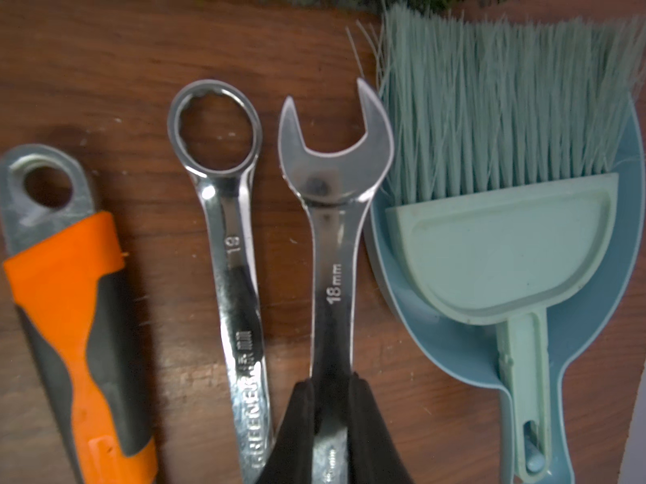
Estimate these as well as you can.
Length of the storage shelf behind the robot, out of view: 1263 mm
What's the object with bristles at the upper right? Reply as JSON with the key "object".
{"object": "pale green hand brush"}

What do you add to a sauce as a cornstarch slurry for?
To thicken it

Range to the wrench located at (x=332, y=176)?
8.5 centimetres

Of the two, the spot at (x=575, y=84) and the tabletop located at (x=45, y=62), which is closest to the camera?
The tabletop located at (x=45, y=62)

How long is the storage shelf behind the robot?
The storage shelf is 1263 mm long.

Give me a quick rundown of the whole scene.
Several hand tools and a small cleaning set are laid out on a brown wooden surface, seen from above. Metal tools fill the left and middle, one of them with an orange and black grip, and a pale green brush sits in a blue dustpan on the right. Dark gripper fingers reach in from the bottom edge.

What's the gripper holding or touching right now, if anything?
The dark fingers at the bottom edge are at the handle of the open-ended wrench, though it's not clear whether they're actually gripping it.

